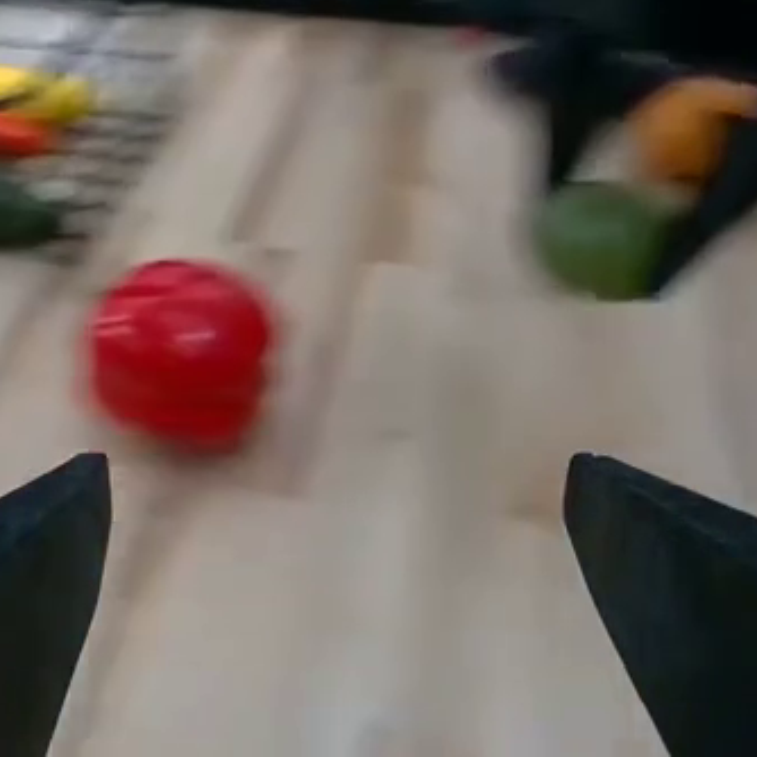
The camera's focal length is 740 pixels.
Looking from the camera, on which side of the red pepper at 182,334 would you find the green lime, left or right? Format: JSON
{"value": "right"}

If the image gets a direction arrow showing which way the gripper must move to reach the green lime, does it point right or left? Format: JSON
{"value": "right"}

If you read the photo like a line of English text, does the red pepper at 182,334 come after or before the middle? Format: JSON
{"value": "before"}

